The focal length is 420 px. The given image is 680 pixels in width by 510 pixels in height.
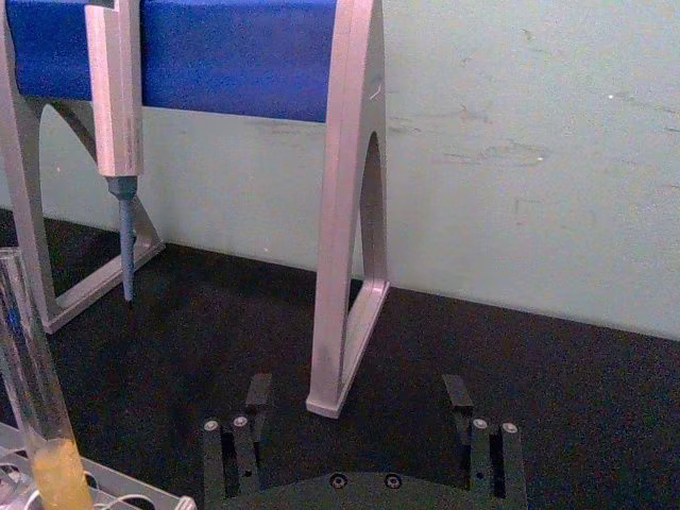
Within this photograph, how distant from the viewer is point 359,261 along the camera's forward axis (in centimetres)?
45.6

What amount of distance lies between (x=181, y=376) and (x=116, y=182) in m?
0.164

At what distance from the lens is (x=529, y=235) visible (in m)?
0.381

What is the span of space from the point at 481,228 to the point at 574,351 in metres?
0.135

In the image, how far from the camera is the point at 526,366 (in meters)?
0.355

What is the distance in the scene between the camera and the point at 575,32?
11.64 inches

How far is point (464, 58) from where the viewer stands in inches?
12.75

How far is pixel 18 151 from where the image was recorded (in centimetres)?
33.0

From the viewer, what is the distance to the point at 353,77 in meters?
0.232

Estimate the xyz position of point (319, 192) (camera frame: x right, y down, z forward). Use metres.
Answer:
(-0.019, -0.064, 0.427)

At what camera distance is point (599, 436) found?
299 millimetres

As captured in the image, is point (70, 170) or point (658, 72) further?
point (70, 170)

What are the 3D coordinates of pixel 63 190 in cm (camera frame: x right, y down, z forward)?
(-35.8, -8.4, 54.1)

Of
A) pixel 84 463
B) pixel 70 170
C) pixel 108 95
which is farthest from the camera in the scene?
pixel 70 170

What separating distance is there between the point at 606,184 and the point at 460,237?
0.126 m

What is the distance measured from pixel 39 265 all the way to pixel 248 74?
260 millimetres

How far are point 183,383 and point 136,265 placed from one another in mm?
192

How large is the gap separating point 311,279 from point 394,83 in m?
0.217

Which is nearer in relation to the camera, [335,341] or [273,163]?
[335,341]

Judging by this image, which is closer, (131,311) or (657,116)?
(657,116)

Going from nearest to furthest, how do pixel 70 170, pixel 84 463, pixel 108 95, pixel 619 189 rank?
1. pixel 84 463
2. pixel 108 95
3. pixel 619 189
4. pixel 70 170

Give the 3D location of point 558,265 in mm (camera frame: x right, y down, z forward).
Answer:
(205, 9, 387)

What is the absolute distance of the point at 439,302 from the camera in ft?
1.396
